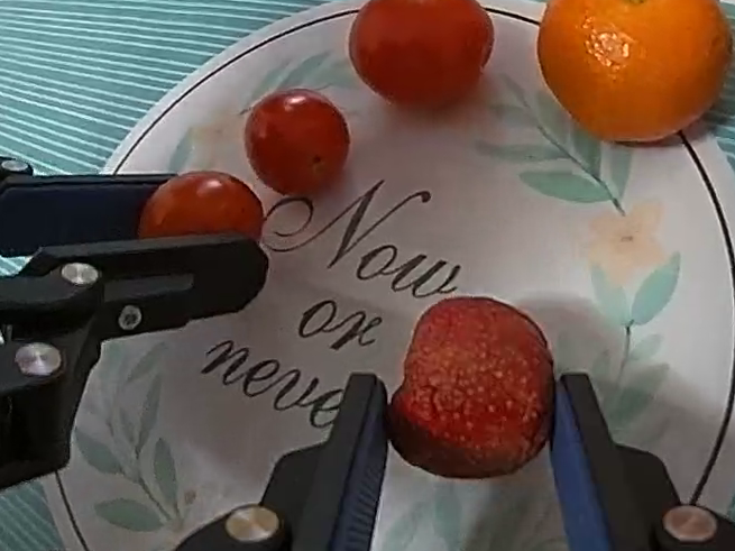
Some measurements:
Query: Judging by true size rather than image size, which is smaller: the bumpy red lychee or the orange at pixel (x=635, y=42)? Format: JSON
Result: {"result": "bumpy red lychee"}
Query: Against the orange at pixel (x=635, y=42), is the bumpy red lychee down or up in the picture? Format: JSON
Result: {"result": "down"}
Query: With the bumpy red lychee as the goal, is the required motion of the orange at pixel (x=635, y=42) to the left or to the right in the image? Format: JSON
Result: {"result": "left"}
